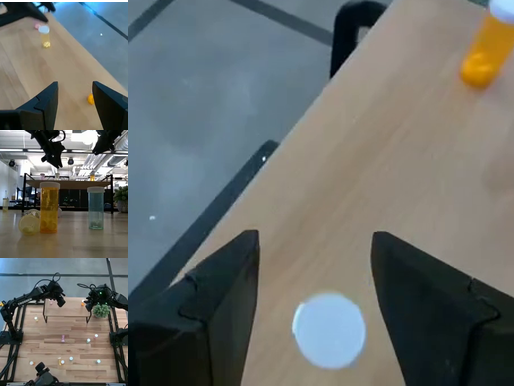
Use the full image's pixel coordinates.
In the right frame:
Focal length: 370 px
shift to point the fingers at the orange bottle at 495,34 - right 4 inches; up 3 inches
depth to the orange bottle at 495,34 - 8 inches
